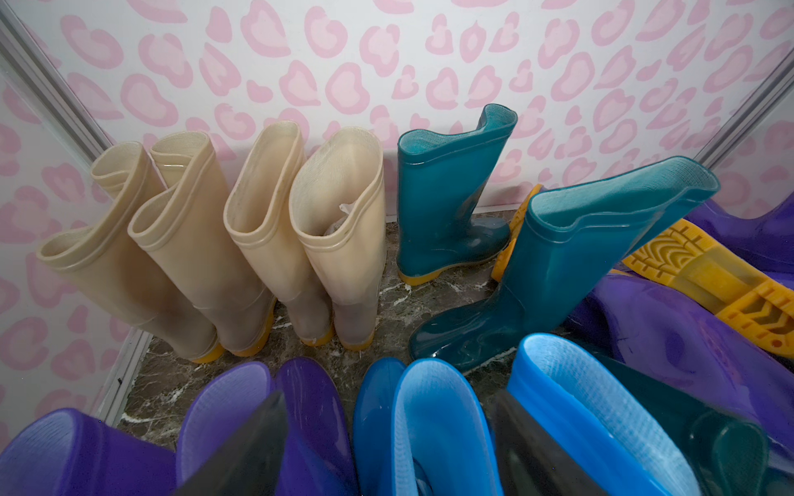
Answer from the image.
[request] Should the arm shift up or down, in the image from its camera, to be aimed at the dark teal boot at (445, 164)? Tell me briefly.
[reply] In the picture, up.
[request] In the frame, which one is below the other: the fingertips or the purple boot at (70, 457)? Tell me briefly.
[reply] The purple boot at (70, 457) appears below the fingertips in the frame.
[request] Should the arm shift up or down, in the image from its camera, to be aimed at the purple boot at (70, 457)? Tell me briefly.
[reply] In the picture, down.
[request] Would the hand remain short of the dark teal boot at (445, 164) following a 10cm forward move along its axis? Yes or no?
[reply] Yes
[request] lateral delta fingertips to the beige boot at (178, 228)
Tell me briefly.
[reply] Roughly 17.9cm left.
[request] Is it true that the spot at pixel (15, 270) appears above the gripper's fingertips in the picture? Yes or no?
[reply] Yes.
